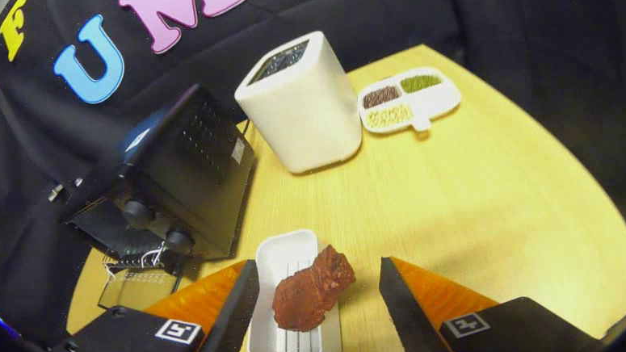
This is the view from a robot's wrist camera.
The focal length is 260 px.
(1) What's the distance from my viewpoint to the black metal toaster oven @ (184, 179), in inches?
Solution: around 10.6 inches
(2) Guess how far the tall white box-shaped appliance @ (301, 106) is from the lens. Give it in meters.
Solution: around 0.290 meters
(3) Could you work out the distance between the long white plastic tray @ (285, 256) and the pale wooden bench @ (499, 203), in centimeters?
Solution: around 21.9 centimeters
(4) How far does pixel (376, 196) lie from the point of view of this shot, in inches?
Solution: around 11.2 inches
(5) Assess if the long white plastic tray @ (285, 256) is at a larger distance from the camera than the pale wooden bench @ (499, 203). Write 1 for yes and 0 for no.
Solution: 1
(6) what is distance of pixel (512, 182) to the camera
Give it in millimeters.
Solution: around 202 millimeters
